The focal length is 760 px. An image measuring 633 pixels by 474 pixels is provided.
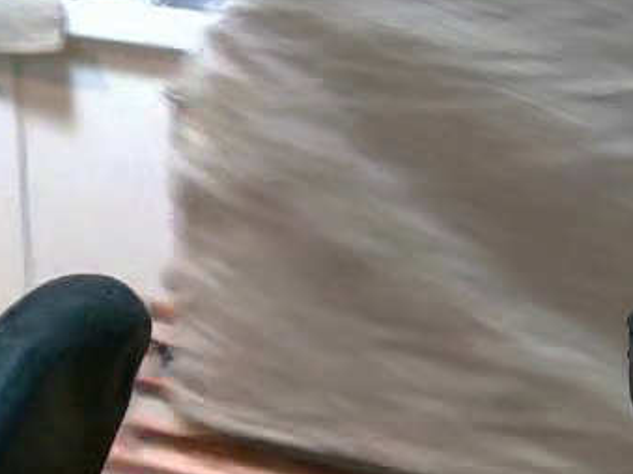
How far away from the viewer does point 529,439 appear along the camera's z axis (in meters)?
0.366

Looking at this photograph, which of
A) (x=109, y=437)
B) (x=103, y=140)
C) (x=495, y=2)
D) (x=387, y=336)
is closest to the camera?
(x=109, y=437)

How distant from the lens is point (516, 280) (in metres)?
0.339

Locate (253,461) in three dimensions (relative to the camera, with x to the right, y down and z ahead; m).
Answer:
(-0.035, 0.123, 0.412)

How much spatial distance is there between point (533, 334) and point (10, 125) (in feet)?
2.445

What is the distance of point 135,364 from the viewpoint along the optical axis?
0.102 metres

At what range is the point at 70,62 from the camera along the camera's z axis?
86.3 centimetres

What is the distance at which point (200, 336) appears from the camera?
1.294 feet

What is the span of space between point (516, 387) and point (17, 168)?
2.428ft

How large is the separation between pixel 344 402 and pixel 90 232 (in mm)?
625

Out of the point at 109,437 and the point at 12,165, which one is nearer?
the point at 109,437

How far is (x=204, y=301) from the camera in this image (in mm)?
387

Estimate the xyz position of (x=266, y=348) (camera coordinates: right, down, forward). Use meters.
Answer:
(-0.026, 0.056, 0.384)

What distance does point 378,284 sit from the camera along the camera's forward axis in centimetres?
35.5

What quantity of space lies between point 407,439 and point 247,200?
0.145 metres

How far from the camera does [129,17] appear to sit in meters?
0.829

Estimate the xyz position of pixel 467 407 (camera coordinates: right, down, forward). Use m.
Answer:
(0.074, 0.083, 0.367)

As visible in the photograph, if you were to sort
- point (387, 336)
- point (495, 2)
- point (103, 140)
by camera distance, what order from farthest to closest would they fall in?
point (103, 140)
point (387, 336)
point (495, 2)

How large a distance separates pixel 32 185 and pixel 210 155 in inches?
25.08

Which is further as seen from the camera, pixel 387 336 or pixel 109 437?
pixel 387 336

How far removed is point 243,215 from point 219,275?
36 millimetres

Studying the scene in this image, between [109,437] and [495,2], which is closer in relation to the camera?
[109,437]

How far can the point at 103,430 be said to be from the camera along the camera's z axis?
92 mm
